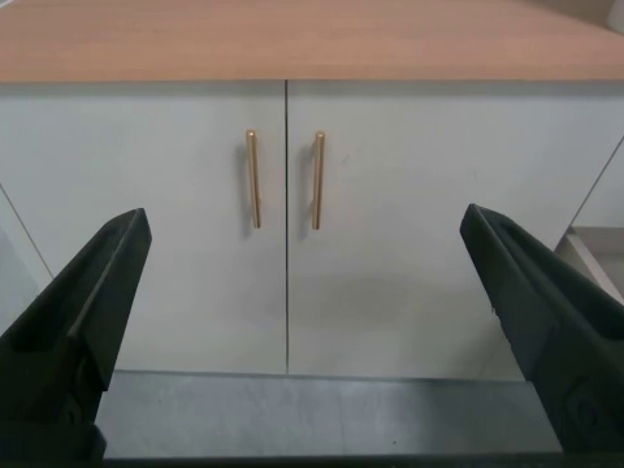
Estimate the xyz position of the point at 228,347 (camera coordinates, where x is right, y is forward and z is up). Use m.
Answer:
(-0.181, 0.899, -0.243)

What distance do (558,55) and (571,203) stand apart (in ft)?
0.72

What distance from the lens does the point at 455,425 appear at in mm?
1037

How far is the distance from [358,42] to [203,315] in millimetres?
552

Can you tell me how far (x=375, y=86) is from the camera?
1.652 ft

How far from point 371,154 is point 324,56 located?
141 millimetres

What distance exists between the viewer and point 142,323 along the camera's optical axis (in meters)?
0.82

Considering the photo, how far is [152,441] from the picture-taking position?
38.59 inches

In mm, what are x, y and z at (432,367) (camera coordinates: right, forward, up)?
(264, 966, -296)

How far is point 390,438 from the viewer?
1011 mm

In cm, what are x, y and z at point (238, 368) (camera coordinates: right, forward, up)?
(-17.0, 96.3, -30.8)

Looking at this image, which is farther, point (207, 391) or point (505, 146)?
point (207, 391)

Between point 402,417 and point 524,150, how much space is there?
732mm

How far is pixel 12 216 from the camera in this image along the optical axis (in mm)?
624

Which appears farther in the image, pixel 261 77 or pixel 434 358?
pixel 434 358

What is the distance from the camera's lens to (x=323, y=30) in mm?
572

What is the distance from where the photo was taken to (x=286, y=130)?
21.39 inches

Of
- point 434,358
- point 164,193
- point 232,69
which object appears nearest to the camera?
point 232,69

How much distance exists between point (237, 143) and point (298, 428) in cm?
75.5

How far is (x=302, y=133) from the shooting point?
21.41 inches

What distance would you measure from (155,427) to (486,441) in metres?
0.79

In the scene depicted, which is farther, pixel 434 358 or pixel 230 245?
pixel 434 358

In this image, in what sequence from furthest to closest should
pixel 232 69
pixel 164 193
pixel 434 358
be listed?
1. pixel 434 358
2. pixel 164 193
3. pixel 232 69
